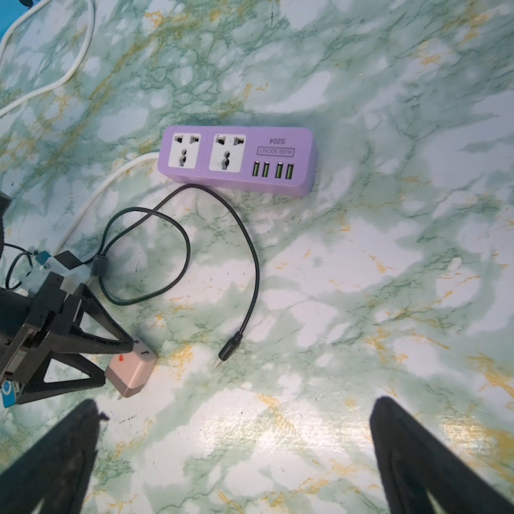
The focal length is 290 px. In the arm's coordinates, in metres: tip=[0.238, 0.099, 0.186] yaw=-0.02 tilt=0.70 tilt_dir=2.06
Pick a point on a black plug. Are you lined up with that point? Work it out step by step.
Black plug: pixel (232, 343)
Going straight down, the gripper lands at: (303, 339)
Error right in the picture ≈ -0.062 m
Error up in the picture ≈ -0.005 m
Picture right, in the arm's axes = (cos(yaw), sin(yaw)) = (cos(-0.02), sin(-0.02)) = (1.000, -0.020)
Picture up, in the arm's axes = (-sin(yaw), cos(yaw)) = (0.020, 1.000)
Move = error right * picture right + error up * picture up = -0.062 * (1.000, -0.020) + (-0.005) * (0.020, 1.000) = (-0.062, -0.004) m
New position = tip + move = (0.238, 0.099) + (-0.062, -0.004) = (0.176, 0.095) m
Length of the move = sqrt((-0.062)^2 + (-0.004)^2) = 0.062 m
Lined up (within 0.02 m)? 0.062 >= 0.02, so no
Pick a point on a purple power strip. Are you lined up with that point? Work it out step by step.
Purple power strip: pixel (264, 159)
Going straight down, the gripper lands at: (303, 339)
Error right in the picture ≈ -0.024 m
Error up in the picture ≈ 0.146 m
Picture right, in the arm's axes = (cos(yaw), sin(yaw)) = (cos(-0.02), sin(-0.02)) = (1.000, -0.020)
Picture up, in the arm's axes = (-sin(yaw), cos(yaw)) = (0.020, 1.000)
Move = error right * picture right + error up * picture up = -0.024 * (1.000, -0.020) + 0.146 * (0.020, 1.000) = (-0.021, 0.146) m
New position = tip + move = (0.238, 0.099) + (-0.021, 0.146) = (0.217, 0.245) m
Length of the move = sqrt((-0.021)^2 + 0.146^2) = 0.148 m
Lined up (within 0.02 m)? 0.148 >= 0.02, so no
